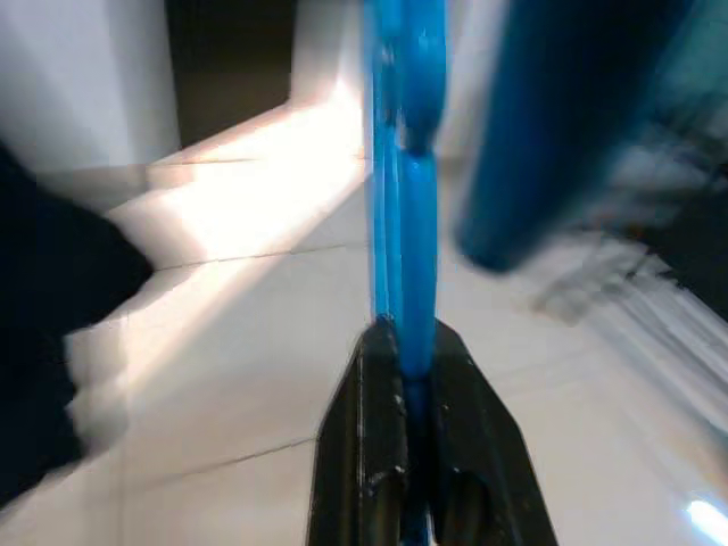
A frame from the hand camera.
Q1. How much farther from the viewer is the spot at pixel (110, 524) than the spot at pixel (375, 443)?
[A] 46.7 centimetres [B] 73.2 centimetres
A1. [B]

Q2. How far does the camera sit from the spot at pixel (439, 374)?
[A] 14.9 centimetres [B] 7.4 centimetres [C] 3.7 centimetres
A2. [B]

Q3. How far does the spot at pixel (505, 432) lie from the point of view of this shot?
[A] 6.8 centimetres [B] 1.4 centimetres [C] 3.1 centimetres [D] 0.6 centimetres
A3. [A]

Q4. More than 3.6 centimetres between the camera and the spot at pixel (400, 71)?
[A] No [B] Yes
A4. [B]

